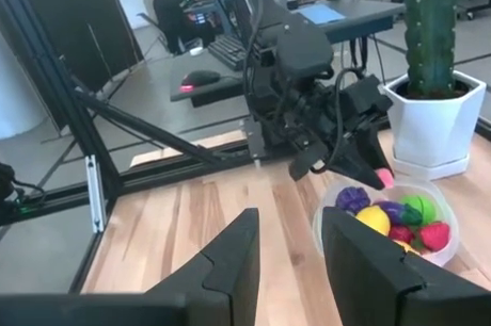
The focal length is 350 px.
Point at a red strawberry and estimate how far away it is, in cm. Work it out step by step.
Pixel: (433, 233)
Endpoints: (423, 242), (448, 231)
Span in the image = √((448 - 423)² + (242 - 231)²) = 27 px
Actual span ≈ 3.0 cm
Depth = focal length · actual span / span in the image = 350 · 3.0 / 27 = 38.9 cm
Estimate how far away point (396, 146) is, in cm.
57.5
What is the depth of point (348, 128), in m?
0.439
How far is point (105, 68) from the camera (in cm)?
462.9
